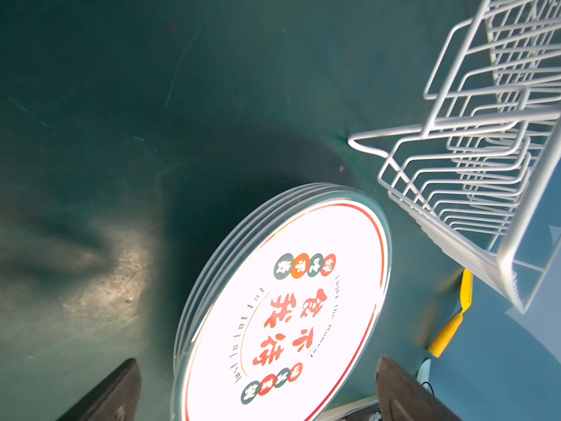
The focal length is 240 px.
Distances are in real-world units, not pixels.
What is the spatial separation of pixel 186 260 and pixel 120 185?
53 millimetres

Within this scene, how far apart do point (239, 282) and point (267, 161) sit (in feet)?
0.246

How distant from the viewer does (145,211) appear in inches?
4.58

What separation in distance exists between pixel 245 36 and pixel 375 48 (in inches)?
4.32

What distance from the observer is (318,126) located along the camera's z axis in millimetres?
177

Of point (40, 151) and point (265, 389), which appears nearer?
point (40, 151)

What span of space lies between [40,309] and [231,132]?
126 mm

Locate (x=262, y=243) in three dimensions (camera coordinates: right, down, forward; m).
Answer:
(-0.010, 0.017, 0.122)

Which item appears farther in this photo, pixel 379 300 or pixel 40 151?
pixel 379 300

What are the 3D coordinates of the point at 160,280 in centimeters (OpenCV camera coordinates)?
(-7.1, 3.8, 12.8)

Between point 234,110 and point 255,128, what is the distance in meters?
0.016

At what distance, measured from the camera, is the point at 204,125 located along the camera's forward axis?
126mm

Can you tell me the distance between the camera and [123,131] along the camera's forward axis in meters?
0.104

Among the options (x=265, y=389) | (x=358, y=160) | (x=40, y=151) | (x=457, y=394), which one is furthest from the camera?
(x=457, y=394)

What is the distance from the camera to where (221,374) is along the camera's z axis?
0.130m

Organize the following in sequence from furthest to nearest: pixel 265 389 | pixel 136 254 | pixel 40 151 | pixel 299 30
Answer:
pixel 265 389 > pixel 299 30 > pixel 136 254 > pixel 40 151

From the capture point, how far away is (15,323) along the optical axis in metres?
0.092

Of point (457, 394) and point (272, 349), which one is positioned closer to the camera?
point (272, 349)

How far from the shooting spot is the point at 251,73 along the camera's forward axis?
13.5 centimetres

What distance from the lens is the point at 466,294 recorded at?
55.2cm

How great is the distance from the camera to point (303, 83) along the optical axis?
0.159m

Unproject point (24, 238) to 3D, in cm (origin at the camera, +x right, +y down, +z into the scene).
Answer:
(-10.9, 1.0, 8.9)
